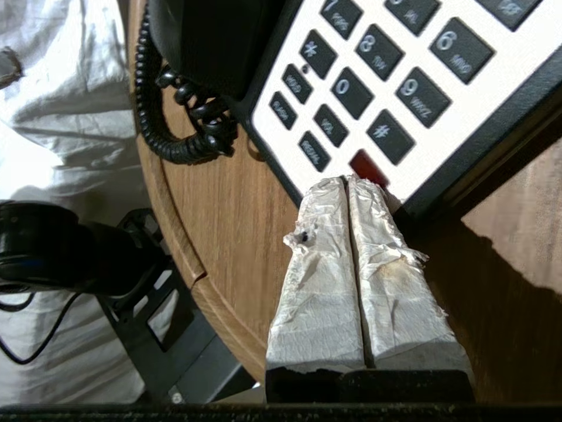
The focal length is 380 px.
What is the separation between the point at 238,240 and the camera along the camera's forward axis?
0.220 meters

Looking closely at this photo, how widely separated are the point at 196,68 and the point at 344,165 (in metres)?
0.070

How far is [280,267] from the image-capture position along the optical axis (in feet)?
0.657

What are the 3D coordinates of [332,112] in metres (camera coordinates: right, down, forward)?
(0.018, -0.033, 0.127)

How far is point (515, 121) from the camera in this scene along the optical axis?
0.084 metres

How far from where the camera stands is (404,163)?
4.28 inches

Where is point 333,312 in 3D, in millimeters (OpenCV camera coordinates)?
(11, 21, 78)

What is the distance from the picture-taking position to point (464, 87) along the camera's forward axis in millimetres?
92

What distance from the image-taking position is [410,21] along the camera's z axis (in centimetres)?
10.1

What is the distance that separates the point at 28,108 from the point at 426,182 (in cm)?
44.9

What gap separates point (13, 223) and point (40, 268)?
1.90 inches

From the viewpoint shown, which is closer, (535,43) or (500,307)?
(535,43)

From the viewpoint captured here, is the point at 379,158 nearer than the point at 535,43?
No

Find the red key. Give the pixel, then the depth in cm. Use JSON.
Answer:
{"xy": [366, 166], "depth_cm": 12.0}

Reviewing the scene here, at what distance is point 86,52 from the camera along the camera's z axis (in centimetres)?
39.0

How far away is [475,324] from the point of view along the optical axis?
13.3cm

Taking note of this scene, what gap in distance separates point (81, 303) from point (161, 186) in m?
0.524

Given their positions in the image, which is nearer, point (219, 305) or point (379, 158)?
point (379, 158)
